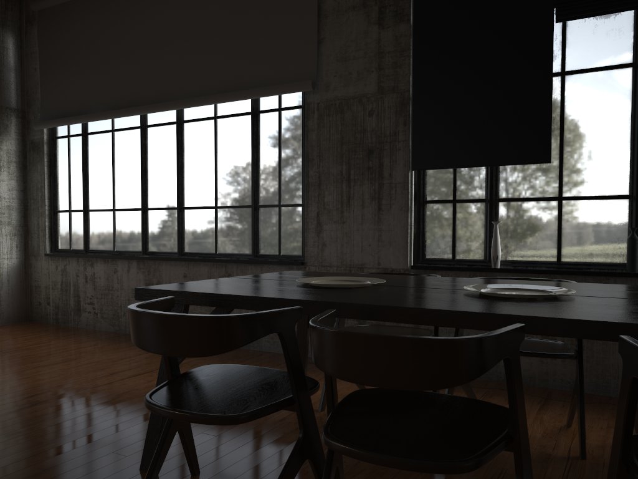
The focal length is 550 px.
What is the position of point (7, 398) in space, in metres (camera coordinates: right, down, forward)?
(-2.43, 1.10, 4.31)

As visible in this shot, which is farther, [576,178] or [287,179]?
[287,179]

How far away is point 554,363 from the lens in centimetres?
462

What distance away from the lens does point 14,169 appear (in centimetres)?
783

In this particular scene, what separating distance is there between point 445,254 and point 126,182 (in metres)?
4.30

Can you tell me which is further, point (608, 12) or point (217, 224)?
point (217, 224)

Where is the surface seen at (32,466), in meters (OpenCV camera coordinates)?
(-1.60, 1.16, 3.08)

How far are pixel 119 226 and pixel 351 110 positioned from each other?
360 centimetres

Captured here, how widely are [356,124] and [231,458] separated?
11.3 ft

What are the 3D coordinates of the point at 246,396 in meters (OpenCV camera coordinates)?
(-0.32, 0.61, 2.42)

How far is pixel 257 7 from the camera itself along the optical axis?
5.90 m

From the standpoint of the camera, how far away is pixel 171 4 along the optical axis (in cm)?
647

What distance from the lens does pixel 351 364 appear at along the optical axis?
1780 millimetres

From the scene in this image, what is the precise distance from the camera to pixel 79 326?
7.56m

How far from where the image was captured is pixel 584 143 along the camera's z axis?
14.9ft

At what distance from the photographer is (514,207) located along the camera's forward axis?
4828mm

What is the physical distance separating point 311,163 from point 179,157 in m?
1.89

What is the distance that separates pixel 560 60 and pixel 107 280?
229 inches

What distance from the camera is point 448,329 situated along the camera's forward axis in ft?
16.6

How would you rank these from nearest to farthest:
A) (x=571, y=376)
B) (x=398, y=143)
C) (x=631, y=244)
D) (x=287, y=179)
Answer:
(x=631, y=244)
(x=571, y=376)
(x=398, y=143)
(x=287, y=179)

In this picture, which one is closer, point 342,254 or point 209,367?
point 209,367

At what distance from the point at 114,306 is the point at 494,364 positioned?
6.36m

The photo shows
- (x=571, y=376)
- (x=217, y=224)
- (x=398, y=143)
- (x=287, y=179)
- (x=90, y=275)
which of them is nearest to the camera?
(x=571, y=376)
